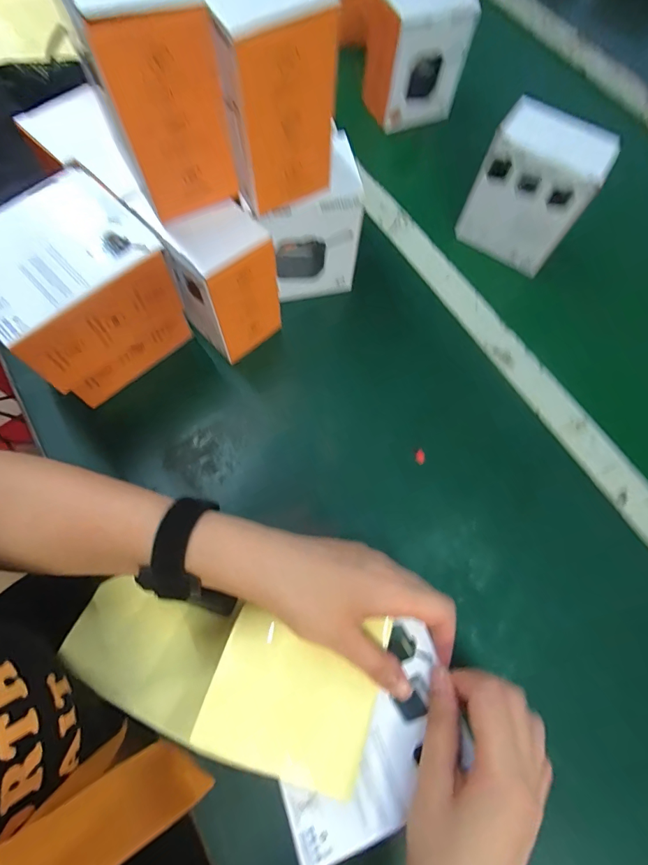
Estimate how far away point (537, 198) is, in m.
0.38
